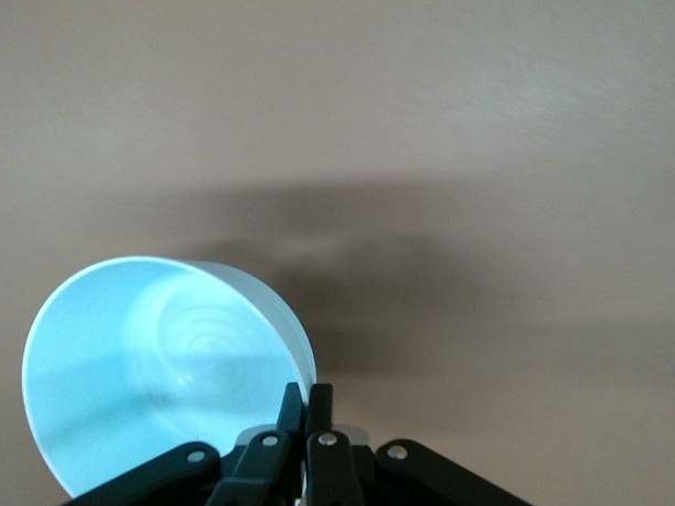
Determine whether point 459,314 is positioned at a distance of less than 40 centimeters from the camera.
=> yes
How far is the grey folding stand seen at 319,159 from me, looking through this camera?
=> can't see any grey folding stand
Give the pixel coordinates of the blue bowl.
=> 160,372
